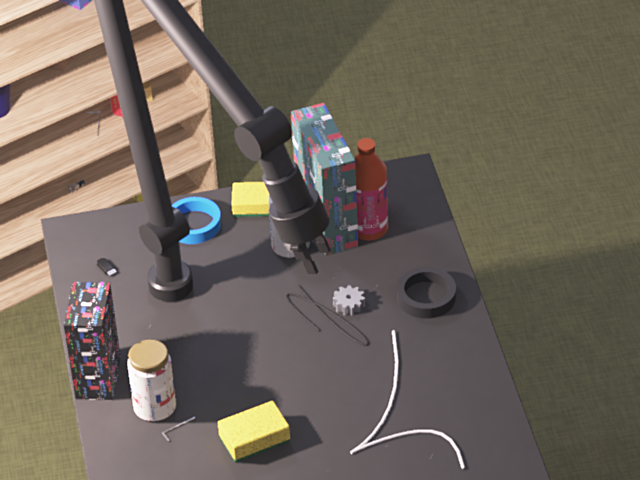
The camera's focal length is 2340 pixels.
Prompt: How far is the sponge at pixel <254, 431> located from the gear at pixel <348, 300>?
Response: approx. 34 cm

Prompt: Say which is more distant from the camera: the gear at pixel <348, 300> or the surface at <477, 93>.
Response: the surface at <477, 93>

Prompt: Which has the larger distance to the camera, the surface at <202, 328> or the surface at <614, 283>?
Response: the surface at <614, 283>

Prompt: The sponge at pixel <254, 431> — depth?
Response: approx. 375 cm

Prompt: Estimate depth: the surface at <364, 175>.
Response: approx. 401 cm

